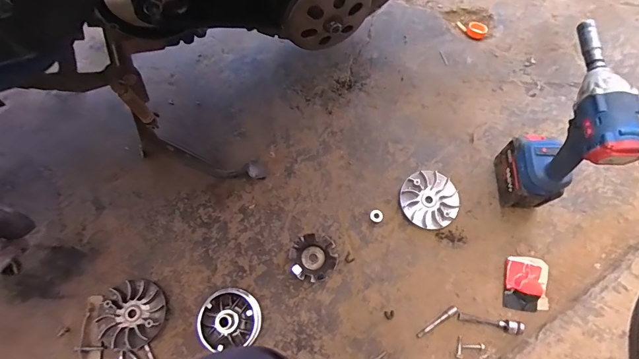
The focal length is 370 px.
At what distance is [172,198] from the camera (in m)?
0.694

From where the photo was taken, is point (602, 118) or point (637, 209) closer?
point (602, 118)

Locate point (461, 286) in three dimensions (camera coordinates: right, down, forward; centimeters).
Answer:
(25.3, 19.2, 66.3)

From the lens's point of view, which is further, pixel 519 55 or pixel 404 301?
pixel 519 55

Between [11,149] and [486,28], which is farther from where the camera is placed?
[486,28]

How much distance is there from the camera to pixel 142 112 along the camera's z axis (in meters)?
0.600

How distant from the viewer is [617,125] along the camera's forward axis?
457 mm

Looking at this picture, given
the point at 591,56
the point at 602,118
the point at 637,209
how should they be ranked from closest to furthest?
the point at 602,118 → the point at 591,56 → the point at 637,209

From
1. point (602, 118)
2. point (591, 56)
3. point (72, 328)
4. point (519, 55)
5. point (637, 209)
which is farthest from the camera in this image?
point (519, 55)

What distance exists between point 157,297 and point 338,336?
31.9cm

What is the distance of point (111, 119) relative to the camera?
82.9cm

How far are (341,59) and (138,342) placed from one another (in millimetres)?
664

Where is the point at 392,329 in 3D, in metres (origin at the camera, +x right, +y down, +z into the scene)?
(0.125, 0.257, 0.635)

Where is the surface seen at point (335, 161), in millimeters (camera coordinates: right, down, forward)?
(31, -36, 731)

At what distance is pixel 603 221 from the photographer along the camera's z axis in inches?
27.66

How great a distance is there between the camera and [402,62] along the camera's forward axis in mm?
816

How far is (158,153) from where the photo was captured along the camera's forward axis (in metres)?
0.700

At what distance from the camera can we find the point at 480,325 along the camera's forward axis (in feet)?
2.089

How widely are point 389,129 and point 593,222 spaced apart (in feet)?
1.381

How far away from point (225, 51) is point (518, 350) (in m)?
0.802

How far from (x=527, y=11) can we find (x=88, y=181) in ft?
3.397

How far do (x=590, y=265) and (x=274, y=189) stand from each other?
598mm

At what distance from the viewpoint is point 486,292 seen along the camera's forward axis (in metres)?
0.658
